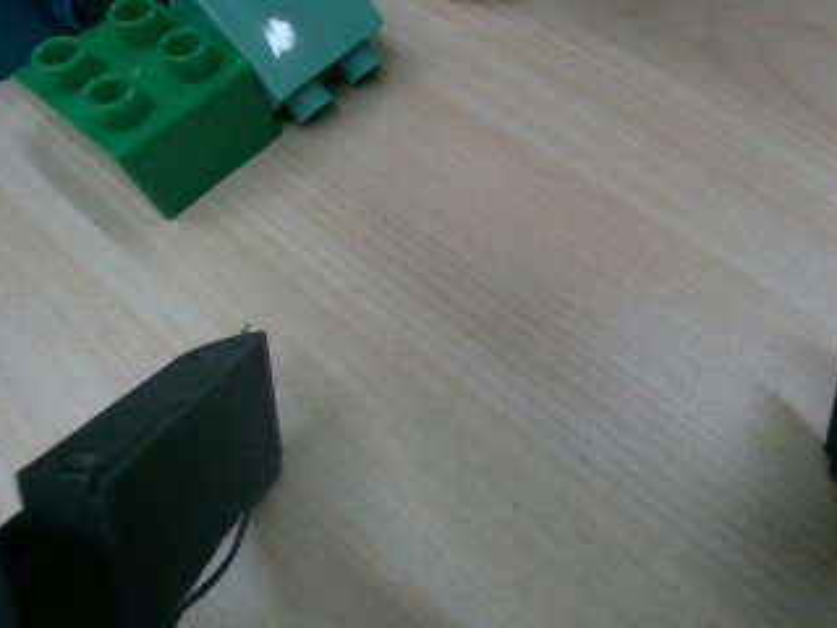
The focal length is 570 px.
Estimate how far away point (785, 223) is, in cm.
11.9
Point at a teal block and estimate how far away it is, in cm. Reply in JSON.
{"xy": [299, 37], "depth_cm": 11.7}
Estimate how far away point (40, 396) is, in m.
0.10
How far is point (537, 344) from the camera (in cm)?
10.6
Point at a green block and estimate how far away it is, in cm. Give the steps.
Pixel: (145, 82)
Edges: (102, 151), (211, 34)
Apparent size = sqrt((211 - 102)^2 + (151 - 34)^2) = 160 px
Real size ≈ 3.0 cm
Depth = focal length * real size / apparent size = 570 * 3.0 / 160 = 10.7 cm
